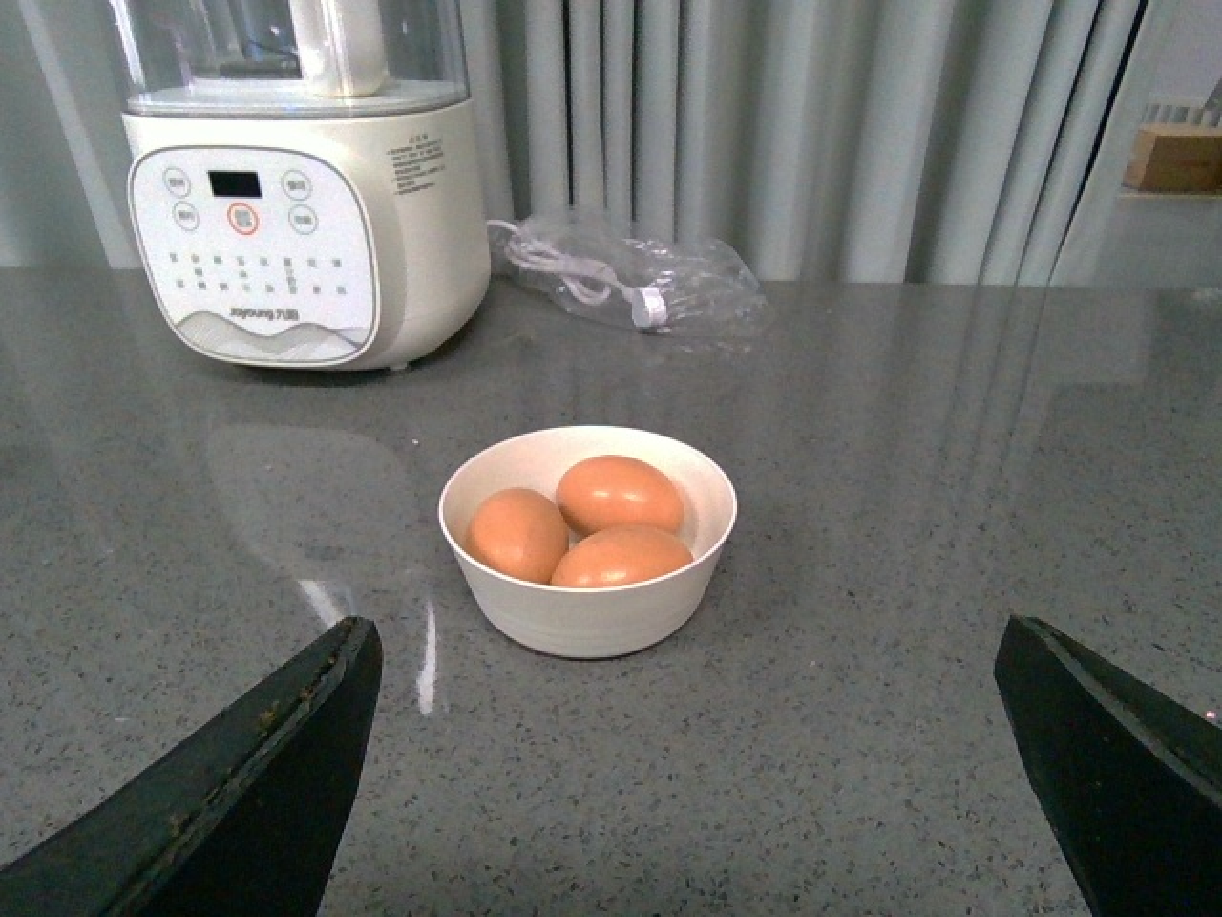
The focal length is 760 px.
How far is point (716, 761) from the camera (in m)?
0.250
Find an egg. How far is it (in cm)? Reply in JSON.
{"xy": [516, 533], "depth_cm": 29.1}
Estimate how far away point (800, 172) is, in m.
0.661
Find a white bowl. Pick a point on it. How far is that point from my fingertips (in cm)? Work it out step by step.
Where the fingertips would meet: pixel (672, 639), depth: about 10.0 cm
White bowl: pixel (548, 619), depth: about 27.0 cm
Forward = object depth - fingertip depth = 27.0 - 10.0 = 17.0 cm
Right of the fingertips: about -3.0 cm
Down from the fingertips: about 3.1 cm
Distance = sqrt(forward^2 + right^2 + down^2) = sqrt(17.0^2 + (-3.0)^2 + 3.1^2) = 17.5 cm
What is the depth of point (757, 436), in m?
0.447
